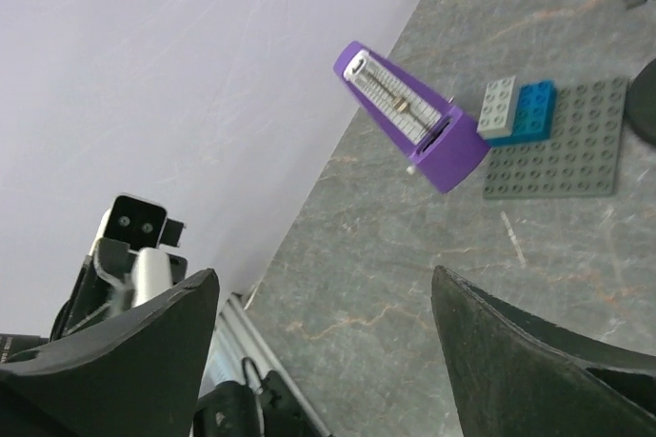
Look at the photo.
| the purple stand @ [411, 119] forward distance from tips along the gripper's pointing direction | 30.6 cm |
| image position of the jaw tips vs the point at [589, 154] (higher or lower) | lower |
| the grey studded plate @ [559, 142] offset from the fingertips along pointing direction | 25.9 cm |
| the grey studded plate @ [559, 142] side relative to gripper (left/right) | right |
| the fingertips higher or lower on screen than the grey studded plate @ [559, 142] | lower |
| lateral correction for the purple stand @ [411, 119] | right |
